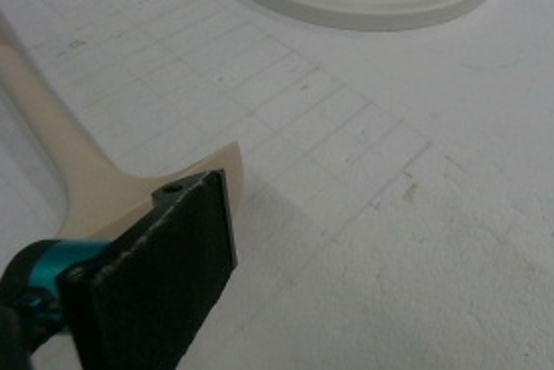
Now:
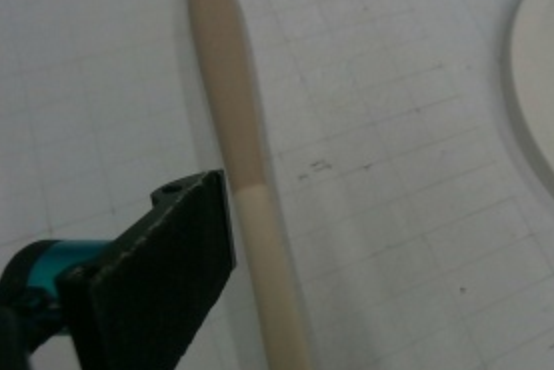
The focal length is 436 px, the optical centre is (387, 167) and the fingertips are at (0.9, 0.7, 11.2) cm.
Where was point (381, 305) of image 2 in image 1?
[151, 103]
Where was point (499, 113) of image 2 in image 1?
out of view
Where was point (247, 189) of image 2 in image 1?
out of view
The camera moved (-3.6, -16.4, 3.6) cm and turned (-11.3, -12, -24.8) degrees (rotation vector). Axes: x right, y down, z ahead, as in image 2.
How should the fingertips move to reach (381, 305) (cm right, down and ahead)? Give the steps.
Same point in image 1: (151, 103)
Lens distortion: small
Without the rotation = (151, 103) rotated by (11.3, 12, 24.8) degrees = (309, -53)
Parallax in y = -53 − 305 = -358 px
Pixels from centre = -53 − 167 = -220 px
Depth = (focal length × move down − pixels from centre × move ahead) ÷ parallax = (436 × (-16.4) − (-220) × 3.6) ÷ (-358) = (-7150.4 − (-792)) ÷ (-358) = -6358.4 ÷ (-358) = 17.8 cm
Right of the camera = (x − centre x) × depth ÷ focal length = (381 − 387) × 17.8 ÷ 436 = -0.2 cm
Down from the camera = (y − centre y) × depth ÷ focal length = (305 − 167) × 17.8 ÷ 436 = 5.6 cm
From the fingertips = (right, down, depth) − fingertips = (-0.2, 5.6, 17.8) − (0.9, 0.7, 11.2) = (-1.1, 4.9, 6.6) cm
If I closed now, would that point be between the fingertips? no
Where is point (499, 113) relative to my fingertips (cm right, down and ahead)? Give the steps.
Same point in image 1: out of view, so can't triangulate
Estimated depth ≈ 22.3 cm
Right of the camera = (x − centre x) × depth ÷ focal length = (499 − 387) × 22.3 ÷ 436 = 5.7 cm
Down from the camera = (y − centre y) × depth ÷ focal length = (113 − 167) × 22.3 ÷ 436 = -2.8 cm
From the fingertips = (right, down, depth) − fingertips = (5.7, -2.8, 22.3) − (0.9, 0.7, 11.2) = (4.8, -3.5, 11.1) cm
If I closed now, would that point be between the fingertips? no
